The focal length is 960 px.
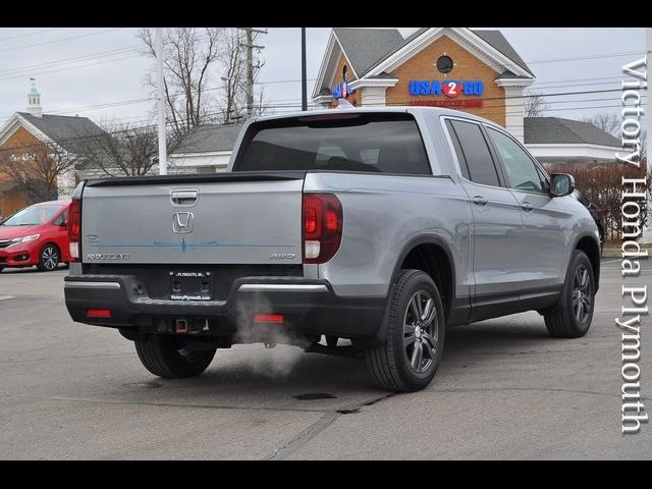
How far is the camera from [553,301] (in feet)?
27.9

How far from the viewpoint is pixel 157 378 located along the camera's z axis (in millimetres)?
7414

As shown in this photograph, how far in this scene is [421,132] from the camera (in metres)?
7.14

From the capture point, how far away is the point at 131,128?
47812mm

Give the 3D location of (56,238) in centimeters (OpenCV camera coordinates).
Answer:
(-605, -13, 2153)

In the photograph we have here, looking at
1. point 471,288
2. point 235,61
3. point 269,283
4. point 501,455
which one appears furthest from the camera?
point 235,61

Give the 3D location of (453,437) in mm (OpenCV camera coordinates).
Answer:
(696, 1051, 5223)

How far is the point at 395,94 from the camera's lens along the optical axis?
4722 centimetres

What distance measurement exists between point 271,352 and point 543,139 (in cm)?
4370

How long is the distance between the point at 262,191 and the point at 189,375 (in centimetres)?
216

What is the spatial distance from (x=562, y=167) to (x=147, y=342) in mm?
23841

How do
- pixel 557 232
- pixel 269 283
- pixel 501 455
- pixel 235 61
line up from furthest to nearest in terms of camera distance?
pixel 235 61 > pixel 557 232 > pixel 269 283 > pixel 501 455

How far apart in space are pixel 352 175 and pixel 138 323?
1.72m

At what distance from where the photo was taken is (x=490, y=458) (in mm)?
4770

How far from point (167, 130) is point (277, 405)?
49998 millimetres

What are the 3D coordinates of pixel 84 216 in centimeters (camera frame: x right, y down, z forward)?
(-166, -19, 659)

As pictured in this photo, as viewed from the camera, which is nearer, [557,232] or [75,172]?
[557,232]

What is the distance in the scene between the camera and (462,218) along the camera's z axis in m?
6.99

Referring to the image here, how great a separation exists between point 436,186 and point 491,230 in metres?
0.84

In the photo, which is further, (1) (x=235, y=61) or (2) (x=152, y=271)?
(1) (x=235, y=61)

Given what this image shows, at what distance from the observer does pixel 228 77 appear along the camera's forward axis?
225 ft

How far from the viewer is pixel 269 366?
7844mm

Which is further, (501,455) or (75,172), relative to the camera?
(75,172)
